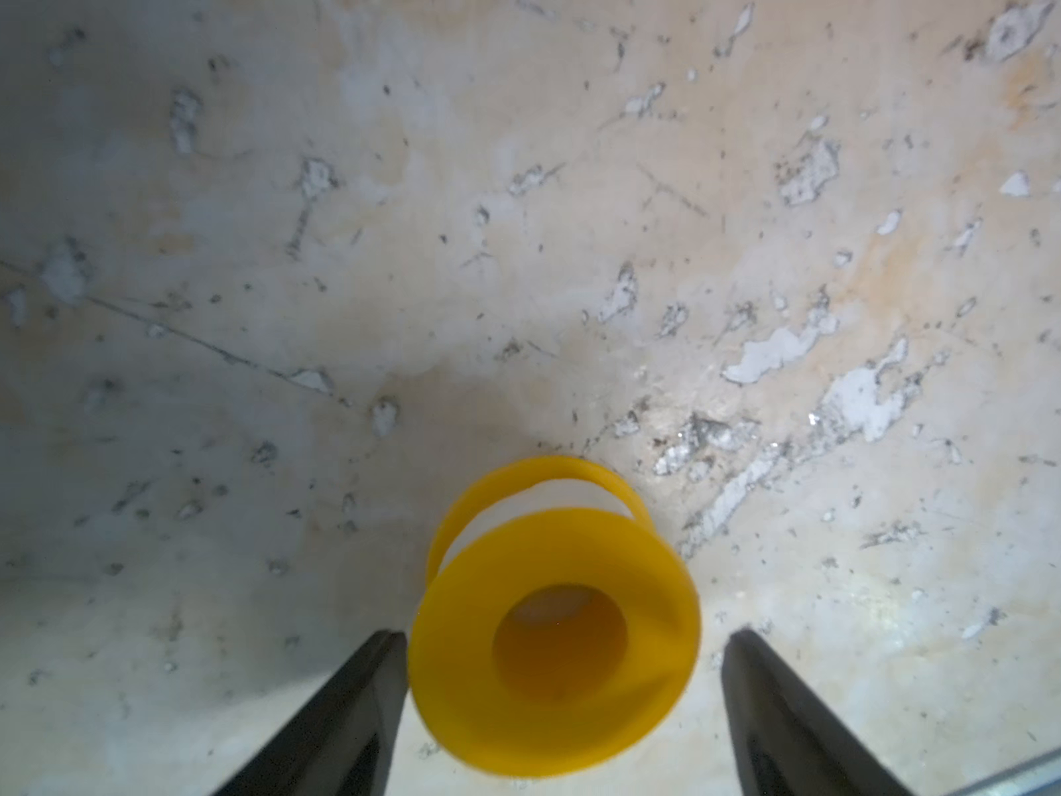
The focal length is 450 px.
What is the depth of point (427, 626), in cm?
7.8
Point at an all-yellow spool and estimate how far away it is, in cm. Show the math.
Position in the image: (485, 681)
Edges: (426, 592), (698, 651)
Size in pixels = sqrt((698 - 426)^2 + (651 - 592)^2) = 278 px
Physical size: about 5.4 cm
Depth = focal length * physical size / size in pixels = 450 * 5.4 / 278 = 8.7 cm
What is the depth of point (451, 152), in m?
0.09
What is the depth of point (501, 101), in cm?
8.6
